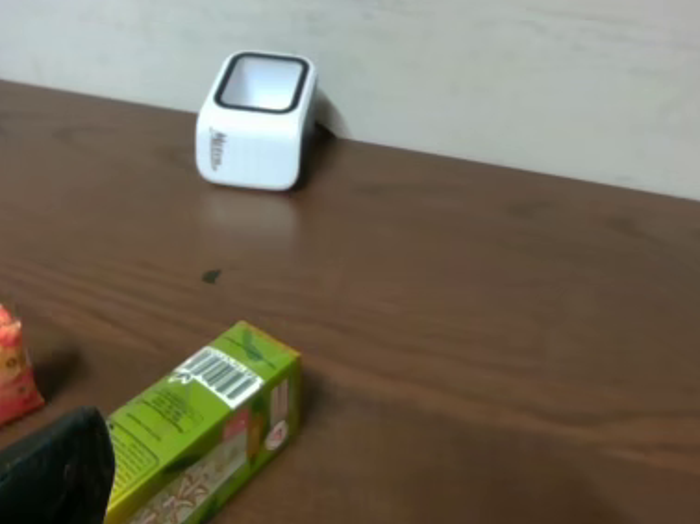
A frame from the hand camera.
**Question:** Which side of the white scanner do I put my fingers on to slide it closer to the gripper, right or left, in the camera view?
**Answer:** left

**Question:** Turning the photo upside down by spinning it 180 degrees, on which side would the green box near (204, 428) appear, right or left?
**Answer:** right

